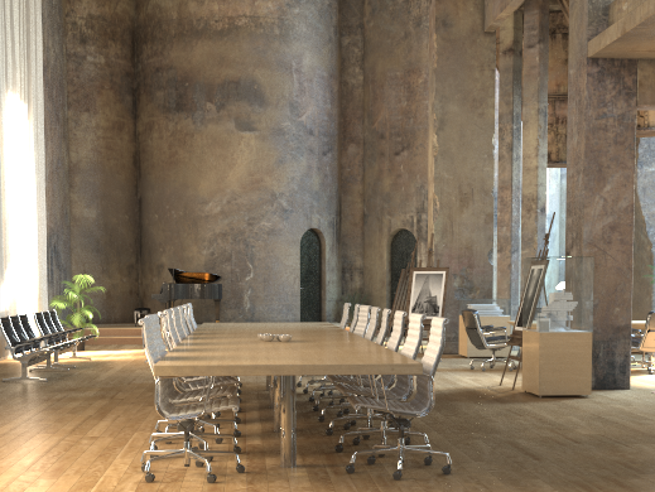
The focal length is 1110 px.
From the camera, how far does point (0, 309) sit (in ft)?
58.1

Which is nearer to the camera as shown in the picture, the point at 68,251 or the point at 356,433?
the point at 356,433

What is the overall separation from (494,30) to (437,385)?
8.58 meters

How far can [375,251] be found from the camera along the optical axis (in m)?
27.7

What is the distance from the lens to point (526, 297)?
146 ft

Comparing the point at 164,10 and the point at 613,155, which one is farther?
the point at 164,10

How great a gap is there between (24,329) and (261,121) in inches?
463

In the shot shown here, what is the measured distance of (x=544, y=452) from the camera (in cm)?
805

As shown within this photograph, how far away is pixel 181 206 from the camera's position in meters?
26.5

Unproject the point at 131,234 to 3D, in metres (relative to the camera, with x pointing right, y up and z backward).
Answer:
(-4.77, 0.26, -27.45)

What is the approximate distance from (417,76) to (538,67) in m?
7.94

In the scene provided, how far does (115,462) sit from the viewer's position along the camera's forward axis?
7.64 meters

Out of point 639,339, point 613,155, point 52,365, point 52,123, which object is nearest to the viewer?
point 613,155

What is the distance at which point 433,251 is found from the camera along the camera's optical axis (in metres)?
18.5

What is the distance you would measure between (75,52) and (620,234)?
54.8ft

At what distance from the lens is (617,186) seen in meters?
13.1

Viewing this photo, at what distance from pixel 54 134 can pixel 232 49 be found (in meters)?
4.65

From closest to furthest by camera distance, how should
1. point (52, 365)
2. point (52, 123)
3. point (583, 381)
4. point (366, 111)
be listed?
point (583, 381) → point (52, 365) → point (52, 123) → point (366, 111)

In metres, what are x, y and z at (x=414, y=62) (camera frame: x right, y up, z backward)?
(2.08, 4.31, -27.05)

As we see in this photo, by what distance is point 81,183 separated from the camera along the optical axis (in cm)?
2629

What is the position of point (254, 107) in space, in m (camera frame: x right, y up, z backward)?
(-1.69, 3.15, -26.29)

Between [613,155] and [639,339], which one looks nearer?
[613,155]

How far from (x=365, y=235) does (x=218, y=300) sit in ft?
16.1
